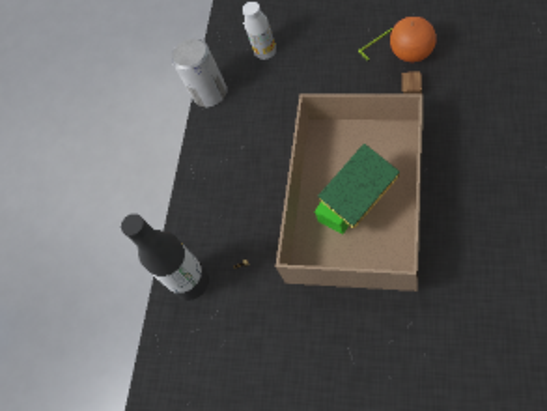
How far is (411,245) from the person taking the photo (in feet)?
3.16

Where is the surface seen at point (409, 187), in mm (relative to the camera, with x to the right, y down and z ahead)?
(220, -29, 1003)

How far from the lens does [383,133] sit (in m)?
1.05

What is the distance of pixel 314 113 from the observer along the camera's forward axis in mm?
1076

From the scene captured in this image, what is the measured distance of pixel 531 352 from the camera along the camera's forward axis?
0.86 meters

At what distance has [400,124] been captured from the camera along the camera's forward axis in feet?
3.46

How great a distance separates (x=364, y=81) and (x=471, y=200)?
0.962ft

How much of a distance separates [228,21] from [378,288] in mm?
620

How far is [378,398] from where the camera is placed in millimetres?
885

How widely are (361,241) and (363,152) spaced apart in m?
0.14

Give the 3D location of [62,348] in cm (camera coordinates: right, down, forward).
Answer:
(-57.2, 38.6, 178.6)

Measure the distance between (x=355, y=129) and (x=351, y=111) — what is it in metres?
0.03

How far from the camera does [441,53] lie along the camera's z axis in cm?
110.2

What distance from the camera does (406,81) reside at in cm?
106.9

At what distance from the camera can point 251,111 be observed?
3.725 feet

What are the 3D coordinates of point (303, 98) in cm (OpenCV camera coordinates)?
(5.1, -17.9, 103.9)

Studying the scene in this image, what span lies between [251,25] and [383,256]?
18.43 inches
